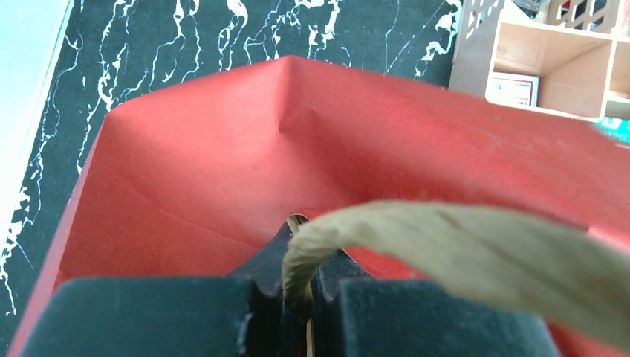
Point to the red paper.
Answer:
(223, 164)

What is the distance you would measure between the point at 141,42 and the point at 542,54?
38.1 centimetres

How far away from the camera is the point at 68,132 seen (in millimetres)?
336

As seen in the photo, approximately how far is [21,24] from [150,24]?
5.28 inches

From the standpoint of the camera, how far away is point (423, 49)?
322 mm

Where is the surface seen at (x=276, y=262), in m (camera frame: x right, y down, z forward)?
(-0.009, 0.023, 0.089)

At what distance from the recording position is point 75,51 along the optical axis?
340 mm

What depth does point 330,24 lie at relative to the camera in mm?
328

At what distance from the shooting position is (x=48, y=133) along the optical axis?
33.7 cm

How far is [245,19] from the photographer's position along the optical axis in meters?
0.33

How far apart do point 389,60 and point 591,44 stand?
6.19 inches

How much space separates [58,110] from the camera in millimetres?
338

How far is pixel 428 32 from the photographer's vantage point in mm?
323

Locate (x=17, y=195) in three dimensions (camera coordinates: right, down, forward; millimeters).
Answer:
(-309, 15, 336)

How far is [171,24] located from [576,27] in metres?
0.38
